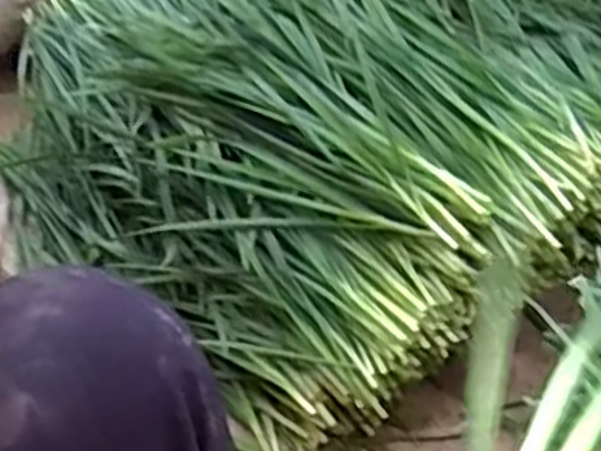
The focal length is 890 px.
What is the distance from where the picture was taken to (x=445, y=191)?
75.8cm

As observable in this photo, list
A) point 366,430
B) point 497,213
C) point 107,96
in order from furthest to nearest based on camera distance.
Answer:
1. point 107,96
2. point 366,430
3. point 497,213

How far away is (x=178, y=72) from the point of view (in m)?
0.904

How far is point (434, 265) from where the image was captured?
2.530ft

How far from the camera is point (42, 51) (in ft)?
3.668

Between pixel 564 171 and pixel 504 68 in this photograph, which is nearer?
pixel 564 171

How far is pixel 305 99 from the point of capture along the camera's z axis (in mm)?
850

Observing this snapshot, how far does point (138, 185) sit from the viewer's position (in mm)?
897

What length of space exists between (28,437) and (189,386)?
7.5cm

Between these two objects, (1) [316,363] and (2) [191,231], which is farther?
(2) [191,231]

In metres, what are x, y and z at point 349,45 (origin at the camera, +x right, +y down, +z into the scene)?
(0.047, -0.168, 0.831)

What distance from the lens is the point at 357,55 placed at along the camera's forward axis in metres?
0.818

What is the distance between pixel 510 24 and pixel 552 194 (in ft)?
0.740

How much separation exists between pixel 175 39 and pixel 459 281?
414mm

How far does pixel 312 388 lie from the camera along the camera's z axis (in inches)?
32.23

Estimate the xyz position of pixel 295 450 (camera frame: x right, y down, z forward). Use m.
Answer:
(-0.004, 0.211, 0.838)

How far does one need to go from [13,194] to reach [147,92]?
0.270 meters

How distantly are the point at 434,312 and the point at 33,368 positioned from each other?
48.0cm

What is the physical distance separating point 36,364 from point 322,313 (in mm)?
473

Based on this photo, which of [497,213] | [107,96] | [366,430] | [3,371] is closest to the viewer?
[3,371]

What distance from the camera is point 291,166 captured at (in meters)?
0.822

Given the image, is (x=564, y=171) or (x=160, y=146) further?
(x=160, y=146)

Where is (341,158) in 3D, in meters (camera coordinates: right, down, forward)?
(0.038, -0.061, 0.808)
